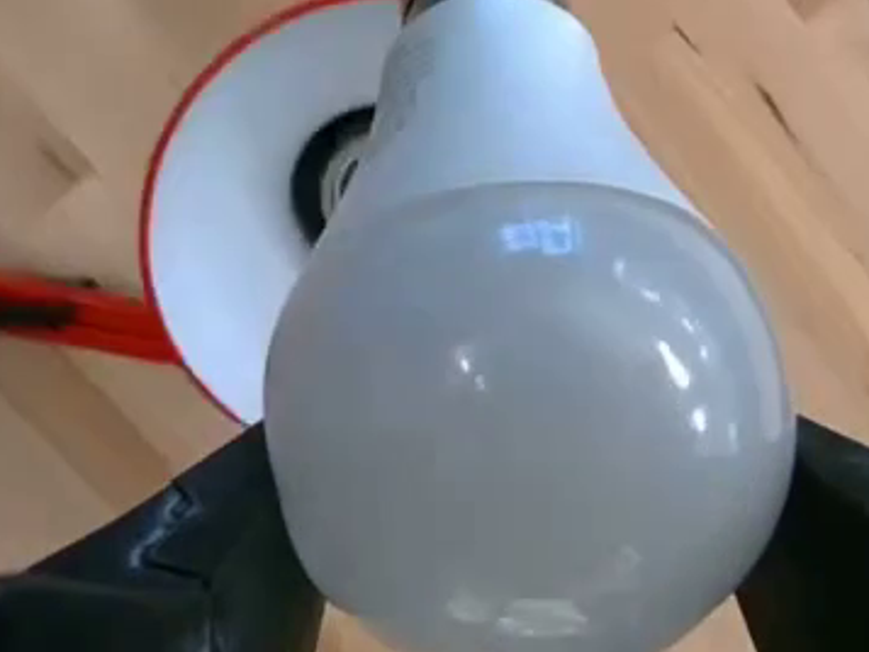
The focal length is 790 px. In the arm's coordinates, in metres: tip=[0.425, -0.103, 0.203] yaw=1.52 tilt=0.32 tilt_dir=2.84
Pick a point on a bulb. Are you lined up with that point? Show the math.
Bulb: at (524, 366)
Going straight down, the gripper lands at: (524, 412)
Offset right in the picture ≈ -0.008 m
Offset up in the picture ≈ 0.014 m
Picture right, in the arm's axes = (cos(yaw), sin(yaw)) = (cos(1.52), sin(1.52)) = (0.051, 0.999)
Picture up, in the arm's axes = (-sin(yaw), cos(yaw)) = (-0.999, 0.051)
Move = offset right × picture right + offset up × picture up = -0.008 × (0.051, 0.999) + 0.014 × (-0.999, 0.051) = (-0.014, -0.007) m
Target = tip + move = (0.425, -0.103) + (-0.014, -0.007) = (0.411, -0.110) m
Distance to move = √((-0.014)² + (-0.007)²) = 0.016 m
Lined up (within 0.02 m)? 0.016 < 0.02, so yes
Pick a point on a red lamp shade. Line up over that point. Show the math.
Red lamp shade: at (230, 239)
Going straight down, the gripper lands at: (524, 412)
Offset right in the picture ≈ -0.057 m
Offset up in the picture ≈ 0.024 m
Picture right, in the arm's axes = (cos(yaw), sin(yaw)) = (cos(1.52), sin(1.52)) = (0.051, 0.999)
Picture up, in the arm's axes = (-sin(yaw), cos(yaw)) = (-0.999, 0.051)
Move = offset right × picture right + offset up × picture up = -0.057 × (0.051, 0.999) + 0.024 × (-0.999, 0.051) = (-0.027, -0.056) m
Target = tip + move = (0.425, -0.103) + (-0.027, -0.056) = (0.398, -0.159) m
Distance to move = √((-0.027)² + (-0.056)²) = 0.062 m
Lined up before moving (within 0.02 m)? 0.062 ≥ 0.02, so no
